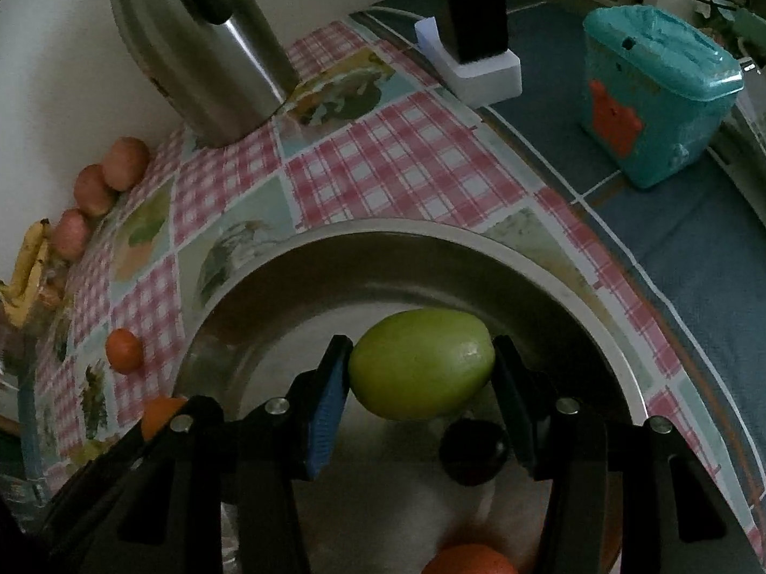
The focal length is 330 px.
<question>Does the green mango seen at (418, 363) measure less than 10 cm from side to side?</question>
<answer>Yes.</answer>
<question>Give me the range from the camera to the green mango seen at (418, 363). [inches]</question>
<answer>Somewhere near 3.8 in.</answer>
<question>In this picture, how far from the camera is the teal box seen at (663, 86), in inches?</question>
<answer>3.9 in, roughly.</answer>
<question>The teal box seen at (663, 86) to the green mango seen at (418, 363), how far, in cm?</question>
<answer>Just about 15.1 cm.</answer>
